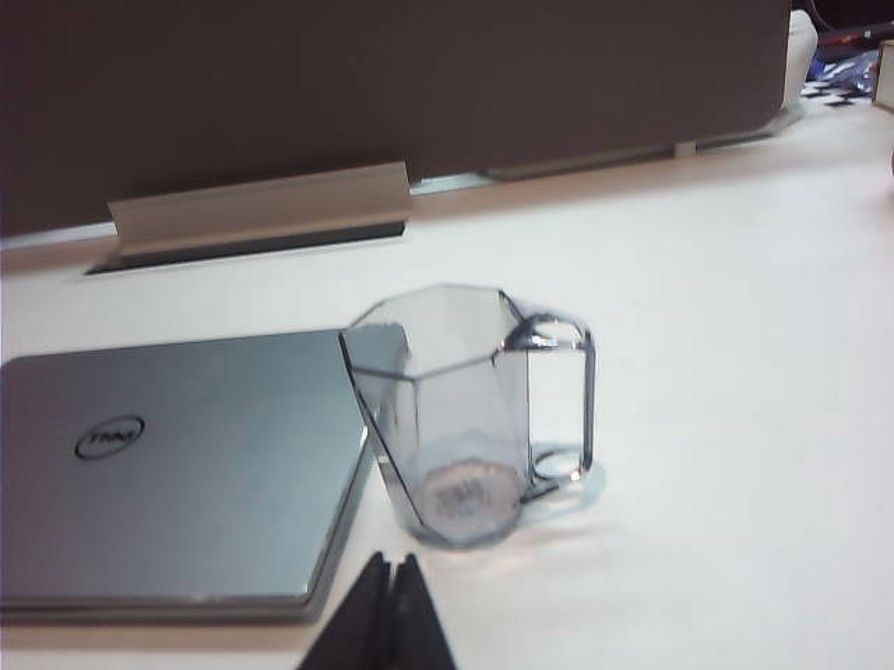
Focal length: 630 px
**From the tips of the fingers, how far forward along the approach axis is the laptop at (183, 469) in millimeters? Format: JSON**
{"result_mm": 192}

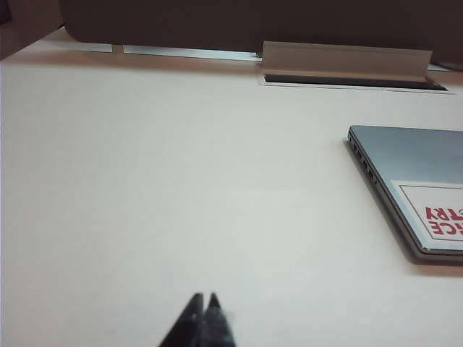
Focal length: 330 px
**From the tips of the fingers, how far forward along the approach axis is the laptop at (416, 181) in millimeters? Format: JSON**
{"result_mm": 245}

